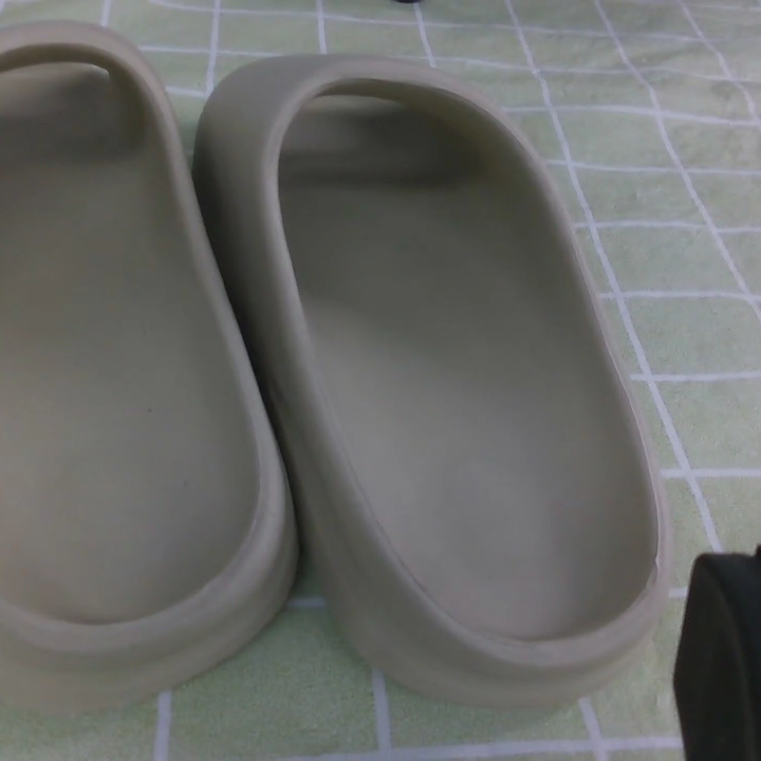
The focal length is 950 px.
<question>The tan slide near (462, 402) — real length?</question>
<answer>172 mm.</answer>
<question>What does the tan slide near (462, 402) measure across?</question>
<answer>93 mm.</answer>
<question>What's the depth of the tan slide near (462, 402) in this frame?</question>
<answer>261 mm.</answer>
